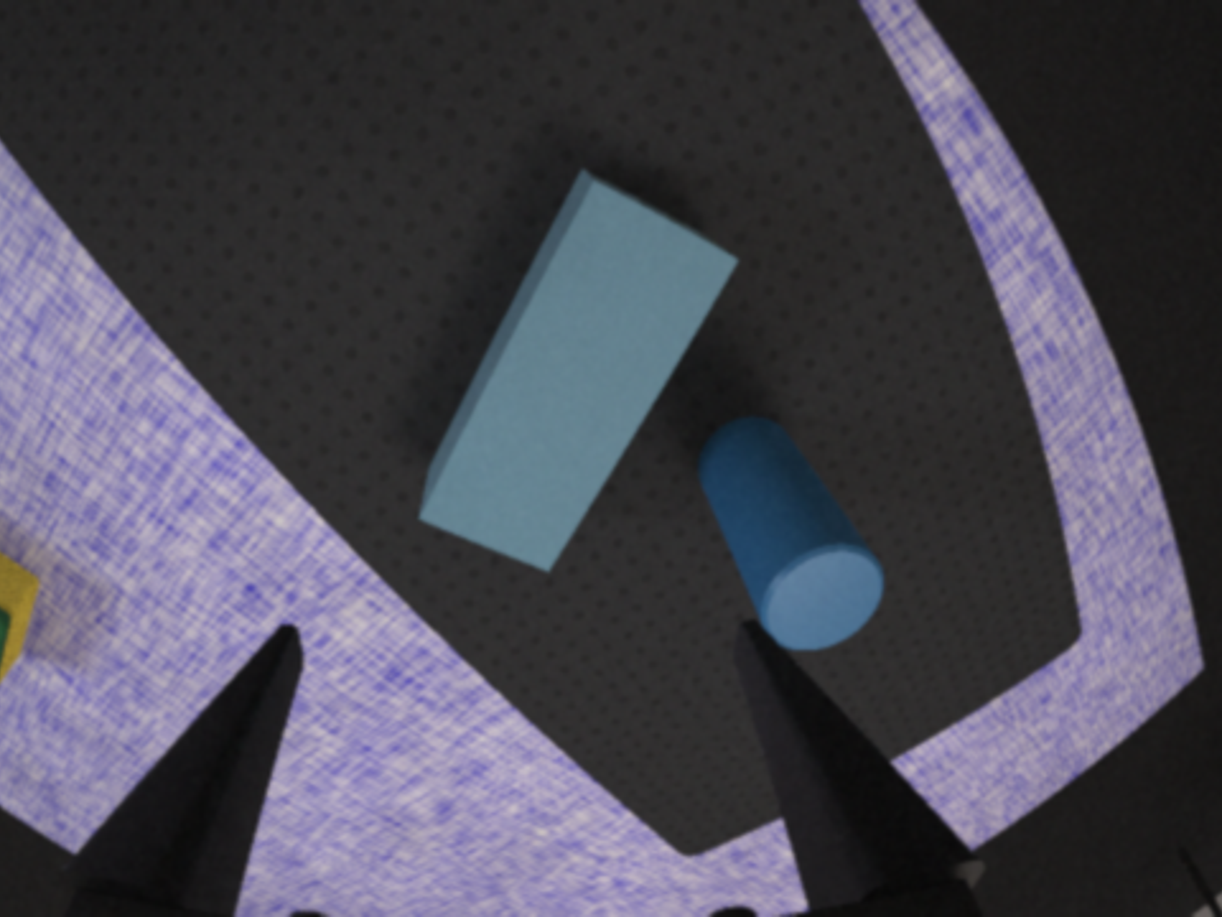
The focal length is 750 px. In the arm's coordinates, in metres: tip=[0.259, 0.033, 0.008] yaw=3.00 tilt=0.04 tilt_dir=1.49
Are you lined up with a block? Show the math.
Block: at (571, 370)
Where the gripper would land: (515, 405)
Error right in the image ≈ 0.014 m
Error up in the image ≈ 0.009 m
Image right, in the arm's axes = (cos(yaw), sin(yaw)) = (cos(3.00), sin(3.00)) = (-0.990, 0.141)
Image up, in the arm's axes = (-sin(yaw), cos(yaw)) = (-0.141, -0.990)
Move = error right × image right + error up × image up = 0.014 × (-0.990, 0.141) + 0.009 × (-0.141, -0.990) = (-0.015, -0.007) m
Goal = tip + move = (0.259, 0.033) + (-0.015, -0.007) = (0.244, 0.026) m
Distance to move = √((-0.015)² + (-0.007)²) = 0.017 m
Lined up (within 0.02 m)? 0.017 < 0.02, so yes
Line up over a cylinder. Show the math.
Cylinder: at (787, 536)
Where the gripper would land: (515, 405)
Error right in the image ≈ 0.064 m
Error up in the image ≈ -0.020 m
Image right, in the arm's axes = (cos(yaw), sin(yaw)) = (cos(3.00), sin(3.00)) = (-0.990, 0.141)
Image up, in the arm's axes = (-sin(yaw), cos(yaw)) = (-0.141, -0.990)
Move = error right × image right + error up × image up = 0.064 × (-0.990, 0.141) + (-0.020) × (-0.141, -0.990) = (-0.061, 0.029) m
Goal = tip + move = (0.259, 0.033) + (-0.061, 0.029) = (0.198, 0.062) m
Distance to move = √((-0.061)² + 0.029²) = 0.068 m
Already lined up (within 0.02 m)? 0.068 ≥ 0.02, so no
